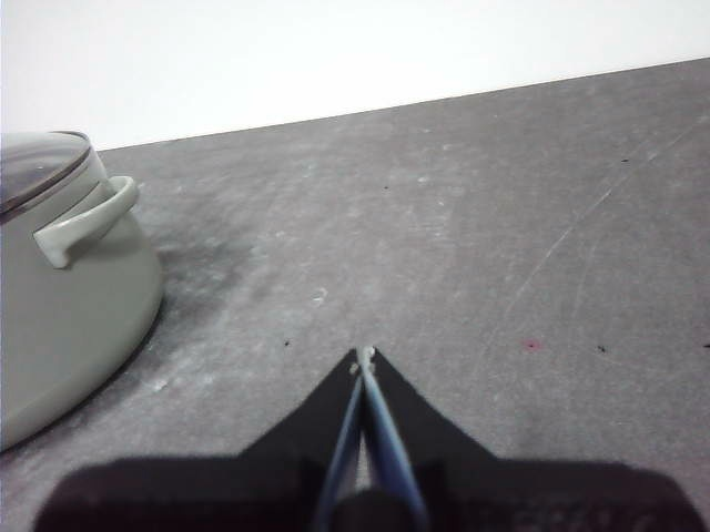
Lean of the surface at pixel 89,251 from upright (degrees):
9
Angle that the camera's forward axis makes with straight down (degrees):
58
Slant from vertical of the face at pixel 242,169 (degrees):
90
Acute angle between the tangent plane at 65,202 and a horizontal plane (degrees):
73
